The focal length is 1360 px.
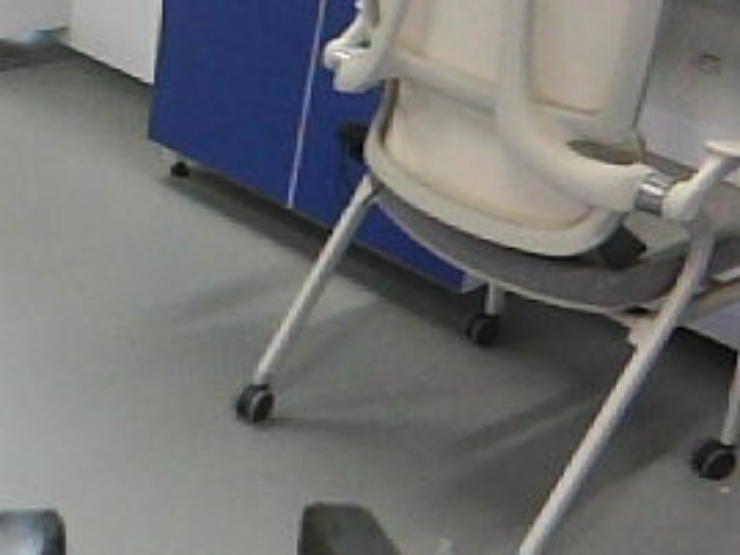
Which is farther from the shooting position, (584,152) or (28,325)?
(28,325)

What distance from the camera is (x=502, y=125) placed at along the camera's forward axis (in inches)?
62.60

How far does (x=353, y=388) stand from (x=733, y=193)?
2.140 ft

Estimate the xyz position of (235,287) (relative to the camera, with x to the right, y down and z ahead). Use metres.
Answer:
(-0.238, 0.017, 2.403)

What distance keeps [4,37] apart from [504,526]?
189.2 centimetres

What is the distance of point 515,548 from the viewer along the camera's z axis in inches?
73.68

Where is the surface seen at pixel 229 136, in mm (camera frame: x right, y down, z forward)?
(-267, -272, 2590)

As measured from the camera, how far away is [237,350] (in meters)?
2.210

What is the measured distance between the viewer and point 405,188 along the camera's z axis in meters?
1.756

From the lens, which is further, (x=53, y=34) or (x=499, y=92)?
(x=53, y=34)

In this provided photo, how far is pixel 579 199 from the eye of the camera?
158.3 centimetres

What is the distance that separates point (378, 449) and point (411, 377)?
9.04 inches

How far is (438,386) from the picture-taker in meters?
2.218

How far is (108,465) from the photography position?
73.39 inches

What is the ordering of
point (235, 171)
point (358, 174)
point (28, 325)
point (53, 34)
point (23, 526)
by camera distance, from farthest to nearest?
point (53, 34)
point (235, 171)
point (358, 174)
point (28, 325)
point (23, 526)

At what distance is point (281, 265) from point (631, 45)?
112.6cm

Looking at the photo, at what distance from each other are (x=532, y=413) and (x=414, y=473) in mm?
295

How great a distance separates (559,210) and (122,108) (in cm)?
169.2

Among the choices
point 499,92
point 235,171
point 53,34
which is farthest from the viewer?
point 53,34

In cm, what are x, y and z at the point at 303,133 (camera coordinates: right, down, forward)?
(-12.0, -26.2, 246.8)

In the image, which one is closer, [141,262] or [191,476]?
[191,476]

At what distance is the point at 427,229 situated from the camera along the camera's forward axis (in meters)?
1.792

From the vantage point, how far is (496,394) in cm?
223.3
